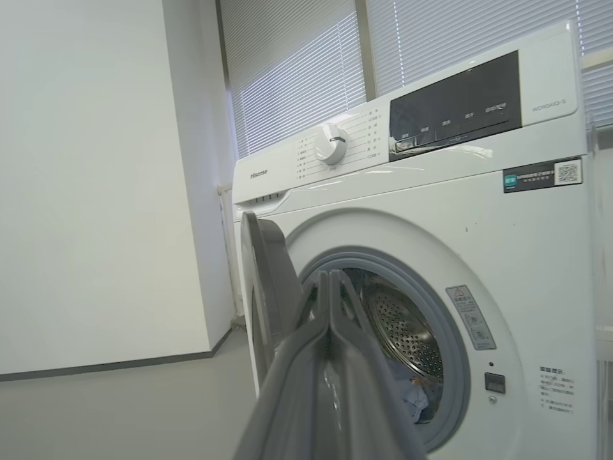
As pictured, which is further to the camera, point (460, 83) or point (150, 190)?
point (150, 190)

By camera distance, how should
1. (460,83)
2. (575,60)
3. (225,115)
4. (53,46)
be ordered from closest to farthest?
(575,60) → (460,83) → (53,46) → (225,115)

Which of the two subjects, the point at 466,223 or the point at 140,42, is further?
the point at 140,42

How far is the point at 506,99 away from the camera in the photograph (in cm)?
29.9

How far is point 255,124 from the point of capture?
6.450 feet

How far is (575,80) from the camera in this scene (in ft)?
0.851

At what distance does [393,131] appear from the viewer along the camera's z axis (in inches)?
15.50

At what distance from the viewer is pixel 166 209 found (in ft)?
5.389

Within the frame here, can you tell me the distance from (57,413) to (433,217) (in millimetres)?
1692

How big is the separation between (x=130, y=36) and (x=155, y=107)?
1.247 ft

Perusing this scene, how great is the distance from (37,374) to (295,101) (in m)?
1.969

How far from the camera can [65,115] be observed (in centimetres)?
156.4

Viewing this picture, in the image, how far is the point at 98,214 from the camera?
1616 mm

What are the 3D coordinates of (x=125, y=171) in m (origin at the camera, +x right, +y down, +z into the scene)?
(-0.930, -0.300, 1.625)

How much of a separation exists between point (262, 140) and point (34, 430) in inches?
66.65

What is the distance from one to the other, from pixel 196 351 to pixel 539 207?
5.770 ft

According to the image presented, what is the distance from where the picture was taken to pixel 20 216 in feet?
5.199

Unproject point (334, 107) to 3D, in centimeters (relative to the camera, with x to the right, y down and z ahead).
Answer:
(13.9, -59.1, 150.2)

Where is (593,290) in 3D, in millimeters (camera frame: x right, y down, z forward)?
(258, 54, 262)

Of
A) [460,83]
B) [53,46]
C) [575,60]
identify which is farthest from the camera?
[53,46]

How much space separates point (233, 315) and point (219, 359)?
1.309 feet

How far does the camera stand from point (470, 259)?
333 mm
